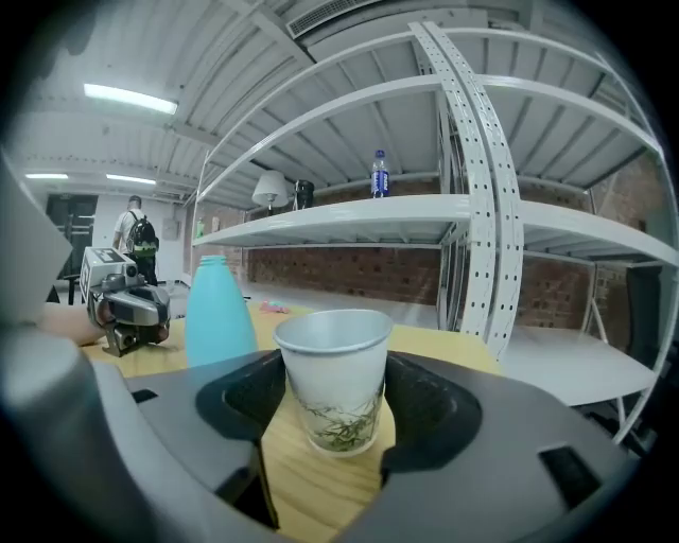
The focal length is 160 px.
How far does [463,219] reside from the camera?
259mm

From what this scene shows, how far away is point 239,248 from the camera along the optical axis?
1.864 metres

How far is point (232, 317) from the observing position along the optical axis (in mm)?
135

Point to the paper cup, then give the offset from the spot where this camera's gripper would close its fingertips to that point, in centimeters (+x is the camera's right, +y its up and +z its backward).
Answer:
[332,387], offset (0.6, -0.2, 3.8)

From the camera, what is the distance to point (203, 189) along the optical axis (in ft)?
9.683

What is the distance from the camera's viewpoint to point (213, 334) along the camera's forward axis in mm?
122

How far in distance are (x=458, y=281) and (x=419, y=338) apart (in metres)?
0.628

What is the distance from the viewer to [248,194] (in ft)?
3.930

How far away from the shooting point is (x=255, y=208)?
1585 mm

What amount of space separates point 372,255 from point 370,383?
0.979m

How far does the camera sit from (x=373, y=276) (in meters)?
1.014

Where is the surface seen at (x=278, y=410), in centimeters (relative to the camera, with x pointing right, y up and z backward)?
(-5.3, -12.9, -11.9)

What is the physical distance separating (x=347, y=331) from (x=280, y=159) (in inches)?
38.20

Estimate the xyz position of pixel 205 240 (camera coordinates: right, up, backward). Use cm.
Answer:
(-94.2, 23.9, -96.9)

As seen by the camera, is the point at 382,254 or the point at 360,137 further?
the point at 382,254

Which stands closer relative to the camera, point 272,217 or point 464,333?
point 464,333

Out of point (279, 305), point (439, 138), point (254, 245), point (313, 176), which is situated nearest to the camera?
point (279, 305)

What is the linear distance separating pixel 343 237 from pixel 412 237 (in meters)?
0.345
